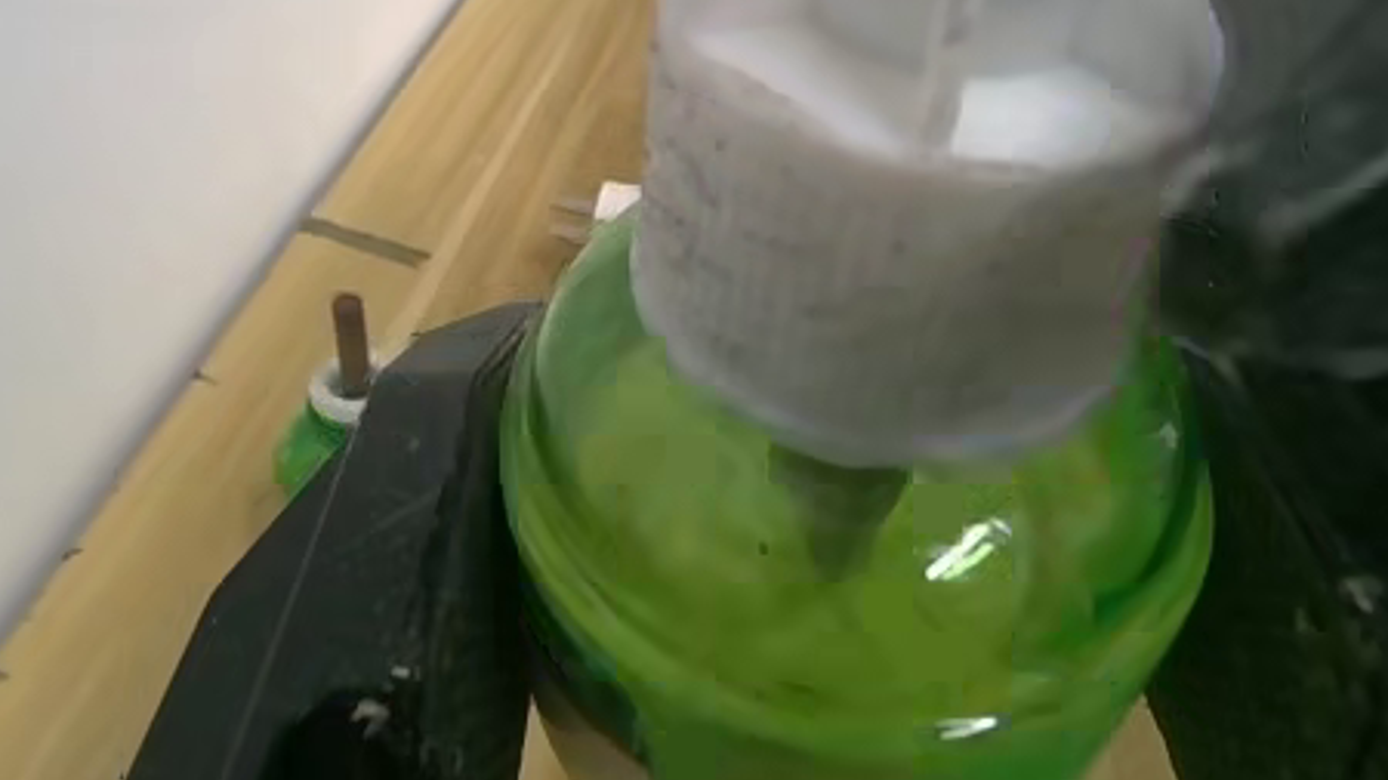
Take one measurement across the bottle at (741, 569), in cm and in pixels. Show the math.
Real size ≈ 3.6 cm
Edge pixels: (507, 514), (1155, 669)
Size in the image = √((1155 − 507)² + (669 − 514)²) = 666 px
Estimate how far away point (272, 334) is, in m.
0.37
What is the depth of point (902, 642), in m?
0.06
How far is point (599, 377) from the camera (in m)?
0.07
